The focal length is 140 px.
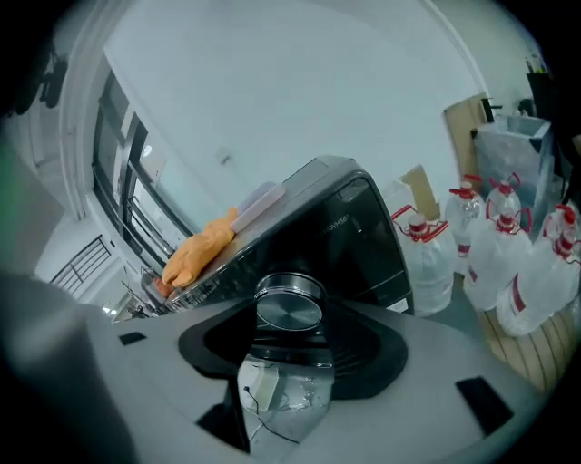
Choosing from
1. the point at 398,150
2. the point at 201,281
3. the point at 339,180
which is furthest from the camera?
the point at 398,150

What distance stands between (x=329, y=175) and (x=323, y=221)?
0.05 m

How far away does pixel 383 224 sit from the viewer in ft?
0.28

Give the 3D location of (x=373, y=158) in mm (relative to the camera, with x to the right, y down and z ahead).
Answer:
(477, -418, 651)

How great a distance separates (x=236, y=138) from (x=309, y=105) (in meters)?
0.46

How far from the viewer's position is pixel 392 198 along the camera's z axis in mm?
558

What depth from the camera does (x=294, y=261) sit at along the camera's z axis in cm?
11.5

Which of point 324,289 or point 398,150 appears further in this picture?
point 398,150

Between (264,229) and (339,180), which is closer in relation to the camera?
(339,180)

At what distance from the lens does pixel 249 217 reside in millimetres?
225

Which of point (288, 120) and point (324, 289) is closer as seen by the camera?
point (324, 289)

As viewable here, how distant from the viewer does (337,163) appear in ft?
0.40

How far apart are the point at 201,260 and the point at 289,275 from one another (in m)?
0.12

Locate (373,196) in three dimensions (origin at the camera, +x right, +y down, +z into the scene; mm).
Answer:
(55, -23, 80)

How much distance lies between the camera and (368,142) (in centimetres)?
61.2

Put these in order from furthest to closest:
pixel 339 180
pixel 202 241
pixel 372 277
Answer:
pixel 202 241 → pixel 372 277 → pixel 339 180

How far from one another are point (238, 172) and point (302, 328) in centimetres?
93.1

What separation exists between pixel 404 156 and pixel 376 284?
910 millimetres

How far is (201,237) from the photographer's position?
0.17 metres

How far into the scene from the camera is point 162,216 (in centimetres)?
157.9

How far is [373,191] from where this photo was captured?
7.9 centimetres

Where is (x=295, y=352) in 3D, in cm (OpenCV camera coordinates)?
(1.0, 19.0, 17.4)
